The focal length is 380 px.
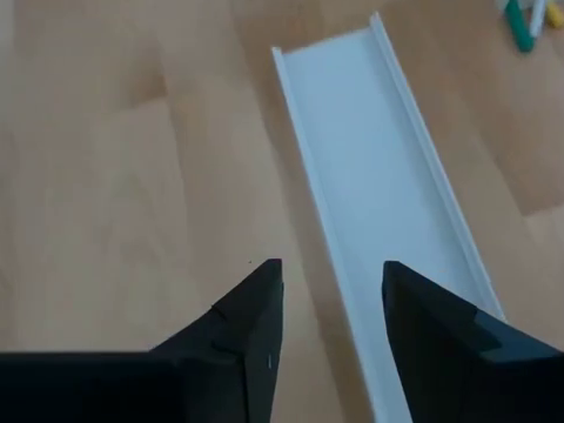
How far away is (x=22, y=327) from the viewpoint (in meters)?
0.163

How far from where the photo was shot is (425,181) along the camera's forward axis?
5.94 inches

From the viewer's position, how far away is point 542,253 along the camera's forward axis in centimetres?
13.5

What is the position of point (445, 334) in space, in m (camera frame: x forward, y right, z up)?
(0.066, 0.029, -0.022)

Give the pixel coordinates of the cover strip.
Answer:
(376,176)

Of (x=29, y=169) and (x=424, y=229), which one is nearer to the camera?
(x=424, y=229)

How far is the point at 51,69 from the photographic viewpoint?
0.209 metres

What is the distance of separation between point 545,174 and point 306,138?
0.095 meters

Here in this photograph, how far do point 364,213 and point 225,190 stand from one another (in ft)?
0.196

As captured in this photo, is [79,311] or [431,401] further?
[79,311]

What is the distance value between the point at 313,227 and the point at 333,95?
0.202 ft

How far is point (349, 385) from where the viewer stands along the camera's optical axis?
133 mm

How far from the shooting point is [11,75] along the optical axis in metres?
0.213

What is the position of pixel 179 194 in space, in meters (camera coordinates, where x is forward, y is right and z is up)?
(0.170, -0.045, 0.007)

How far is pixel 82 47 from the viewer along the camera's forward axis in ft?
0.689

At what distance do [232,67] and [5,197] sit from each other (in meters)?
0.126

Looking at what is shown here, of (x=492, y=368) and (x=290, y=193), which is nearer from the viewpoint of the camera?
(x=492, y=368)

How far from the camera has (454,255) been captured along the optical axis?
5.52 inches
